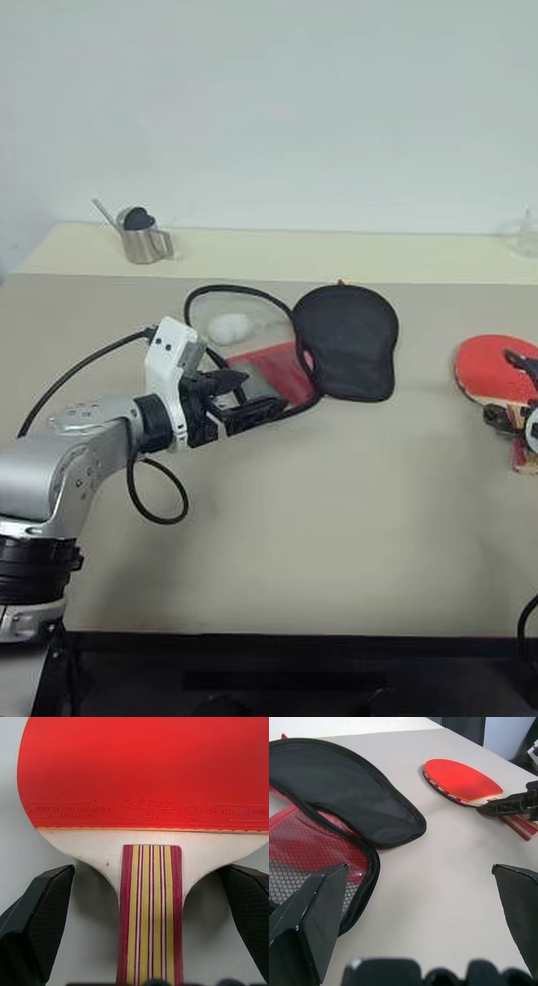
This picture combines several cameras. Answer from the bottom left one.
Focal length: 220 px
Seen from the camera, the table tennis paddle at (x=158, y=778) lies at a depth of 0.100 metres.
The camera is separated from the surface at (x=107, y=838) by 0.094 metres.
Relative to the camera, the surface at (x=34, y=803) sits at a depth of 0.098 metres.
